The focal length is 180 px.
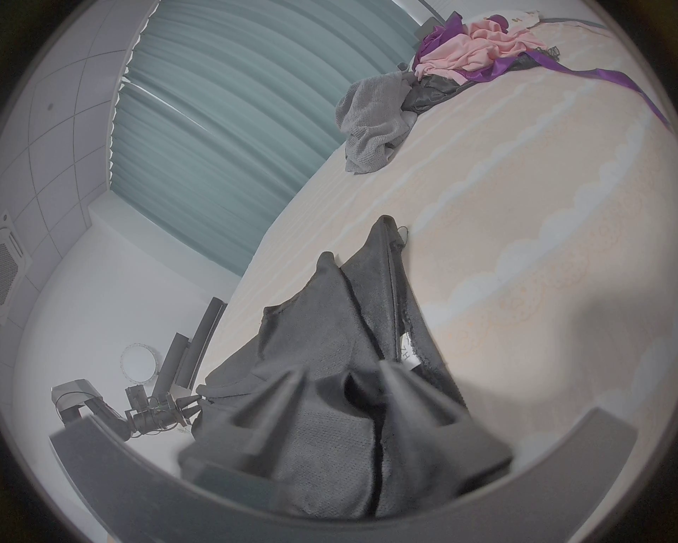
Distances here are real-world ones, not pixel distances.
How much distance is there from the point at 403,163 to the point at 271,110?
1.591 m

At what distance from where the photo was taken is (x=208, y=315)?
1.934 metres

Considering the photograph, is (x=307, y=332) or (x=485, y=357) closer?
(x=485, y=357)

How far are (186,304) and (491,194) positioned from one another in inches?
106.06

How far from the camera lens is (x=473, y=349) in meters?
0.066

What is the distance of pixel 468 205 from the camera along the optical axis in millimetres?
105

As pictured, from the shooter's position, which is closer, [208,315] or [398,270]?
[398,270]

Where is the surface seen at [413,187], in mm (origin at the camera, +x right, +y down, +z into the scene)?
(75, -84, 166)

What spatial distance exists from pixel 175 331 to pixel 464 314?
2576mm

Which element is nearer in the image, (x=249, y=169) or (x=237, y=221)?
(x=249, y=169)

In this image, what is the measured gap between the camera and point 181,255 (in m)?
1.927

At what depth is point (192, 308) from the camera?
1.889 meters

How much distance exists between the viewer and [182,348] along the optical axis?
5.135ft

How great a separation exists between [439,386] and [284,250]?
463 mm

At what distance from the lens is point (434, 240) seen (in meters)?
0.115

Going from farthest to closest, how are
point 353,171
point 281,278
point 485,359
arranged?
point 281,278 → point 353,171 → point 485,359

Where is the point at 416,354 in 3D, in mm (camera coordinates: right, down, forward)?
(39, 42, 83)

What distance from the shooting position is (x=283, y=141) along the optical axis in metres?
1.310

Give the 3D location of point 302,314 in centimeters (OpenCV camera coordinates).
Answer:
(-3.7, 4.4, 18.8)

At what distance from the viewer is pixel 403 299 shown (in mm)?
106

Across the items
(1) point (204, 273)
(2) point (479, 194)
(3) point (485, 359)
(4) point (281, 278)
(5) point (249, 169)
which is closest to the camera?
(3) point (485, 359)

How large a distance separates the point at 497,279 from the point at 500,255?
1.4cm

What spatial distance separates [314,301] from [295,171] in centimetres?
165.0
